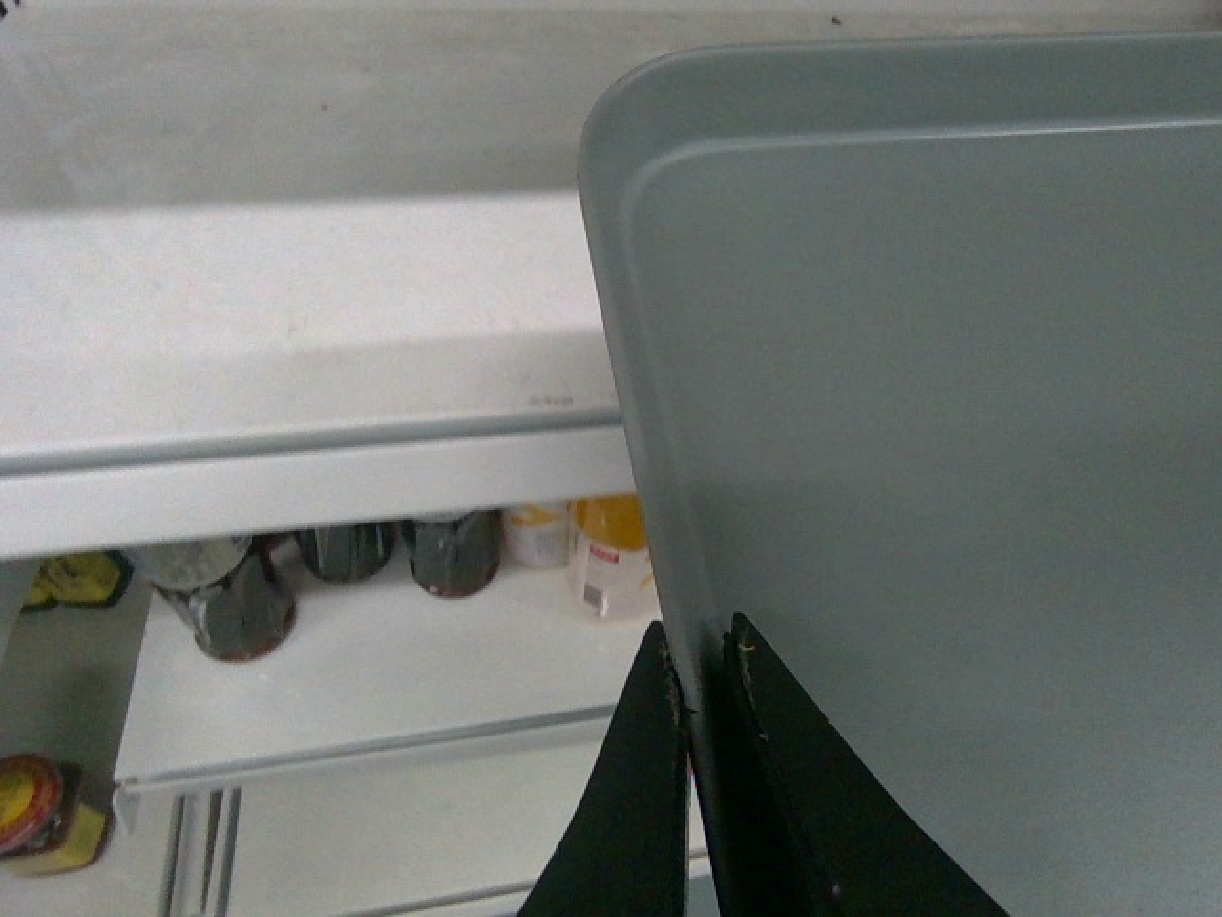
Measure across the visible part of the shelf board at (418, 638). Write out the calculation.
Real size ≈ 29.5 cm
Edge pixels: (132, 690), (581, 609)
Apparent size = √((581 - 132)² + (690 - 609)²) = 456 px
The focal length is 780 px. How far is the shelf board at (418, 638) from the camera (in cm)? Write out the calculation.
Distance = focal length × real size / apparent size = 780 × 29.5 / 456 = 50.5 cm
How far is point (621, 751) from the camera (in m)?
0.074
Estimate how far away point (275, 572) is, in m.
0.505
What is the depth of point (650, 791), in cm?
6.9
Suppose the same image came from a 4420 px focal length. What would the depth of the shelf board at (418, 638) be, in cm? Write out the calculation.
Distance = focal length × real size / apparent size = 4420 × 29.5 / 456 = 285.9 cm
